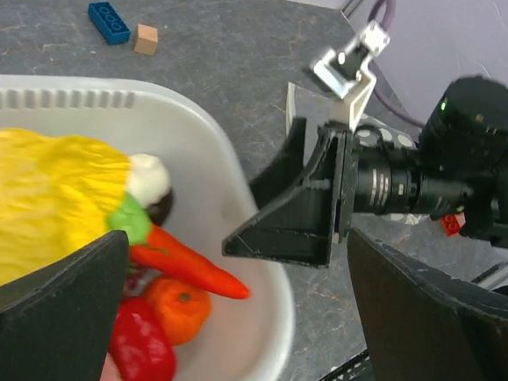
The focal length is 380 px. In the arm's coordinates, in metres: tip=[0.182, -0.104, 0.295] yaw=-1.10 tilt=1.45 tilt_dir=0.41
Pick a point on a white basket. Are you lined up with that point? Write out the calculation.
White basket: pixel (151, 110)
Where the gripper would land if lowered vertically: (132, 326)
Offset right in the picture ~ -0.019 m, ignoring height (the point only appears right of the landing spot because of the viewpoint)
Offset up in the picture ~ 0.169 m
Picture right, in the arm's axes = (cos(yaw), sin(yaw)) = (cos(-1.10), sin(-1.10)) = (0.454, -0.891)
Picture up, in the arm's axes = (-sin(yaw), cos(yaw)) = (0.891, 0.454)
Move = offset right * picture right + offset up * picture up = -0.019 * (0.454, -0.891) + 0.169 * (0.891, 0.454) = (0.142, 0.094) m
Target = tip + move = (0.182, -0.104) + (0.142, 0.094) = (0.324, -0.010) m
Distance to move = sqrt(0.142**2 + 0.094**2) = 0.170 m
Lined up (within 0.02 m)? 0.170 >= 0.02, so no
